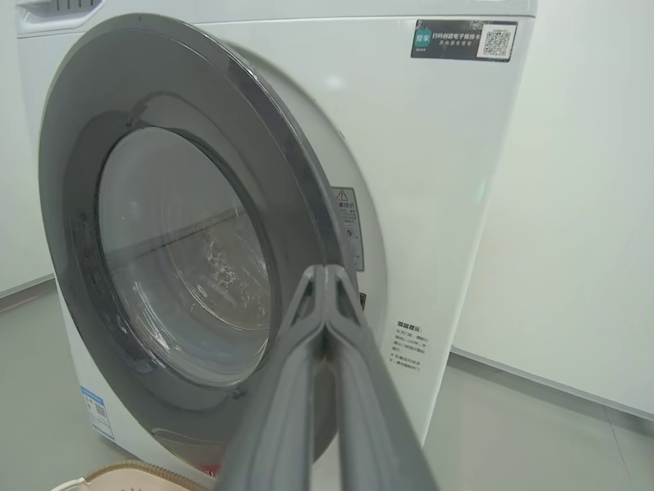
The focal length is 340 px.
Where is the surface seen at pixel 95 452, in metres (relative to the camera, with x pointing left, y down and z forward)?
(0.446, 0.400, 0.609)

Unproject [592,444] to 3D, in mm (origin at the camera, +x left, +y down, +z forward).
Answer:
(-623, 467, 782)

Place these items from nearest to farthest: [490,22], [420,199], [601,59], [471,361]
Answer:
1. [490,22]
2. [420,199]
3. [601,59]
4. [471,361]

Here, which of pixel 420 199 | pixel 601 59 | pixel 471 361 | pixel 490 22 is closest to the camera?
pixel 490 22

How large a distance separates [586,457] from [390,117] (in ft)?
3.037

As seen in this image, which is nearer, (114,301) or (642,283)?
(114,301)

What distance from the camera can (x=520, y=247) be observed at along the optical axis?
0.785 metres

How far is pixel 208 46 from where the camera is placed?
0.698ft

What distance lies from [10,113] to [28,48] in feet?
2.130

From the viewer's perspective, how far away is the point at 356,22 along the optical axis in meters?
0.235

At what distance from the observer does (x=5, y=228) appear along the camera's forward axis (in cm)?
87.9

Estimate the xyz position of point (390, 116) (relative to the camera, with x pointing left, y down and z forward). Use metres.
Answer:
(-0.047, -0.095, 0.249)

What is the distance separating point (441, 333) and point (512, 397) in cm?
80.2

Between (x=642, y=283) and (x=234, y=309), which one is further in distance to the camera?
(x=642, y=283)

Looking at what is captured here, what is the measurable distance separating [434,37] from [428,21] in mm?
10

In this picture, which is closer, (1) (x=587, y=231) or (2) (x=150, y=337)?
(2) (x=150, y=337)

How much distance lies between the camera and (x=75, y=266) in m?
0.429

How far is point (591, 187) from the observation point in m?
0.689

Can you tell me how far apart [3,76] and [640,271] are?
154.1 centimetres

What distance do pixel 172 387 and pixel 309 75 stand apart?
39.1 centimetres

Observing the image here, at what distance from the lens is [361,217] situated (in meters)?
0.297

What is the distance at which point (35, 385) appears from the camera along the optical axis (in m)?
0.733

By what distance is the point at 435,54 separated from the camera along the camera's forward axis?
0.731ft
